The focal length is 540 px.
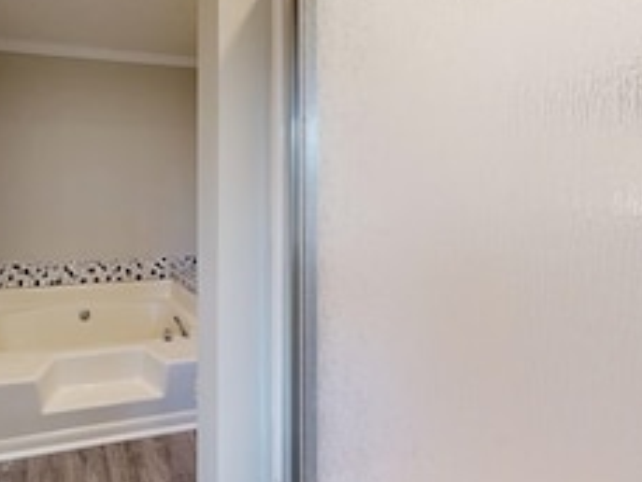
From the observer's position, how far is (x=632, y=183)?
0.74 m

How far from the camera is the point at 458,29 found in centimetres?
90

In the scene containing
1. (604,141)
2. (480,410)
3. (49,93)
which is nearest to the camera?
(604,141)

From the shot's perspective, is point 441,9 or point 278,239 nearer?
point 441,9

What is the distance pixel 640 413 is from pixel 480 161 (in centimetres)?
35

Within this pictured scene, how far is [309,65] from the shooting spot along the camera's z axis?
1.14m

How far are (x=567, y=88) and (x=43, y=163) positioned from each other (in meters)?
2.82

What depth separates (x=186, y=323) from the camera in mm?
3036

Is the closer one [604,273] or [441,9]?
[604,273]

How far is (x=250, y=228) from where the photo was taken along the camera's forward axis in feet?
3.89

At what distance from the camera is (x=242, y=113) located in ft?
3.76

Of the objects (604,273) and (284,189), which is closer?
(604,273)

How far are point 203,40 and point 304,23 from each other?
0.80 feet

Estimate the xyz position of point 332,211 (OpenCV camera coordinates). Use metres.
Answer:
(-0.01, -0.06, 1.13)

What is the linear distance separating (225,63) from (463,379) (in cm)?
73

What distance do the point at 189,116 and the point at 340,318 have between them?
2577mm

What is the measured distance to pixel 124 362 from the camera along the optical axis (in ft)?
8.23

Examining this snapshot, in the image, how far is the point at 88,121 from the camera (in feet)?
9.71

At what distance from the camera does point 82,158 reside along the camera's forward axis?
2.97 m

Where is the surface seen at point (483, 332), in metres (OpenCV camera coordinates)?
(0.19, 0.12, 0.89)

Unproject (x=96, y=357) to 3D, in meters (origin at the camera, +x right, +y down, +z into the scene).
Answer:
(-1.09, 0.56, 2.42)

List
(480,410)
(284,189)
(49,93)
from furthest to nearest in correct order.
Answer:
1. (49,93)
2. (284,189)
3. (480,410)

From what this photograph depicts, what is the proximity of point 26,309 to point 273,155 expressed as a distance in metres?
2.27
